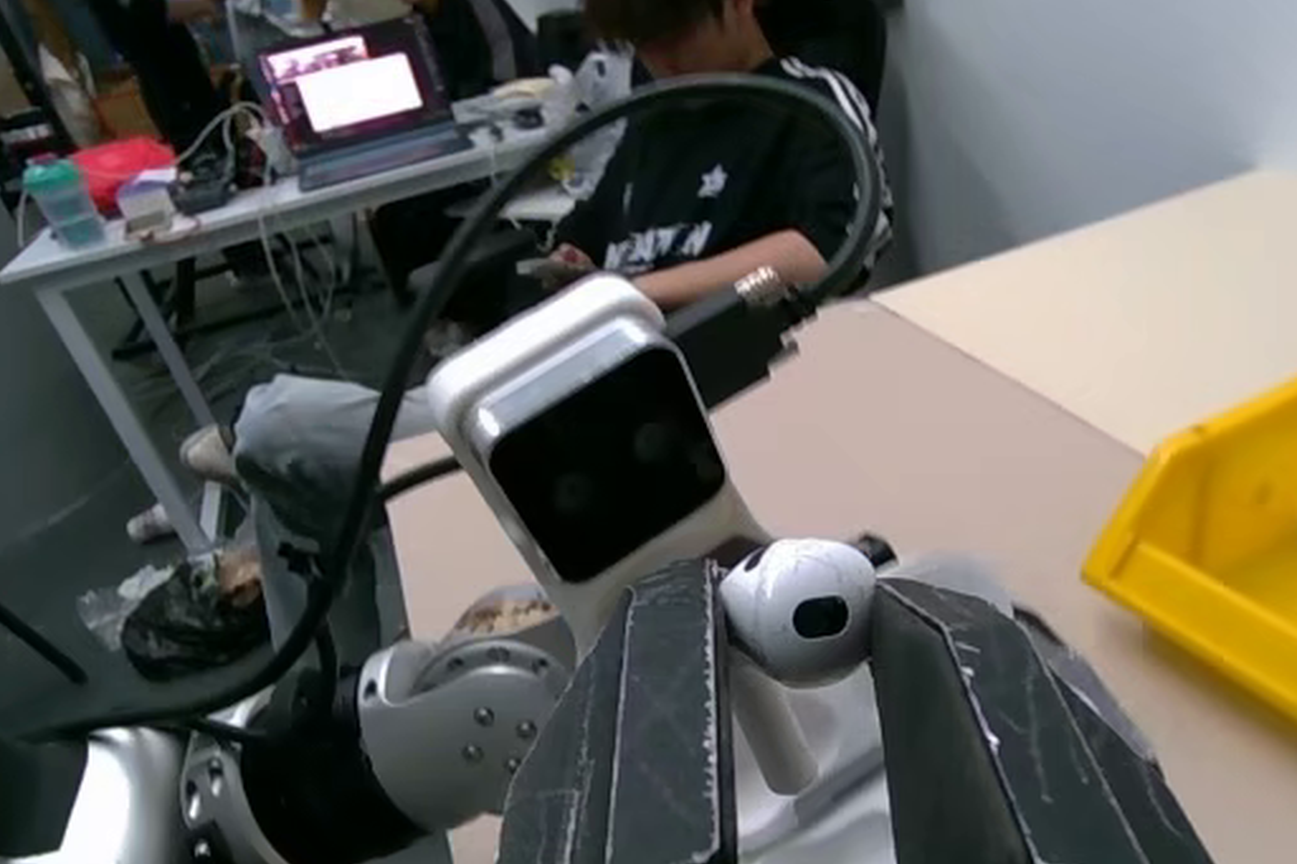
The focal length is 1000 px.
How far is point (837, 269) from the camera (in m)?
0.21
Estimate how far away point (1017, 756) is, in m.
0.07
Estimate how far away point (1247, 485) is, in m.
0.41
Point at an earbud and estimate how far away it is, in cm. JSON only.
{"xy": [796, 601], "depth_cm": 9.7}
